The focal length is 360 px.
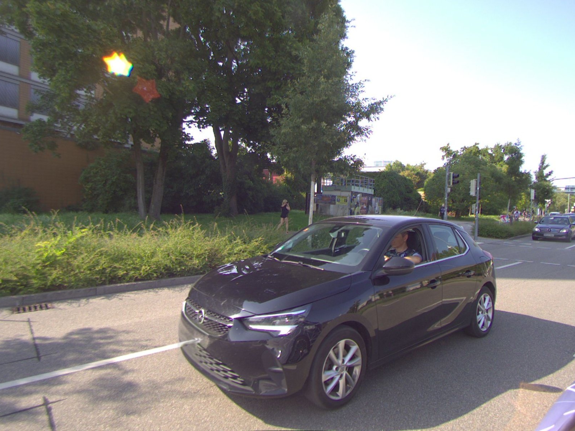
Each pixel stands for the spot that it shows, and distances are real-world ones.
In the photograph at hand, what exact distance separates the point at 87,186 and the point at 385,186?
117 ft

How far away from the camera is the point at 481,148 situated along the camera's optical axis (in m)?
53.7

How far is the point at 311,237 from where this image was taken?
438 cm

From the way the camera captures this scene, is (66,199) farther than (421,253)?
Yes

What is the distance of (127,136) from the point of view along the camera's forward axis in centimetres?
1273

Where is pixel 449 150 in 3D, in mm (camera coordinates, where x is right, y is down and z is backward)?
(26874, -10318, -58500)

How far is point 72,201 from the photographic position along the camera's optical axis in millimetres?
23074

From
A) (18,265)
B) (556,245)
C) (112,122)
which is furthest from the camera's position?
(556,245)

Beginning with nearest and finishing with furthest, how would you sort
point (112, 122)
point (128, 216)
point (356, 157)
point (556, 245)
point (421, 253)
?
point (421, 253)
point (356, 157)
point (112, 122)
point (556, 245)
point (128, 216)

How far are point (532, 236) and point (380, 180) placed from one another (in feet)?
88.0

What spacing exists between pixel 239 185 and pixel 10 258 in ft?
65.1

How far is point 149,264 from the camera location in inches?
273

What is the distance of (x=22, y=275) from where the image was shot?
581cm

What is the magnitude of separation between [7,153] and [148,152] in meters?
9.06

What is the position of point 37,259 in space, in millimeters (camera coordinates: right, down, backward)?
(-4230, 710, -6110)

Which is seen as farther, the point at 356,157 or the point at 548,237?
the point at 548,237

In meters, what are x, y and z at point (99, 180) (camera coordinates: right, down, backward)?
(-11.90, -2.11, -22.74)

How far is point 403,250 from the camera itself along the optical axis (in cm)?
420

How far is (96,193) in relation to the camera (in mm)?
23178

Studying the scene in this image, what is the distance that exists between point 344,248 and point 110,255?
443 cm

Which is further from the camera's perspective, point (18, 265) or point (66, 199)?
point (66, 199)

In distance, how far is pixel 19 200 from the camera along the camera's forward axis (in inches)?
755

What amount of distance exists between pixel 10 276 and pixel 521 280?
966cm
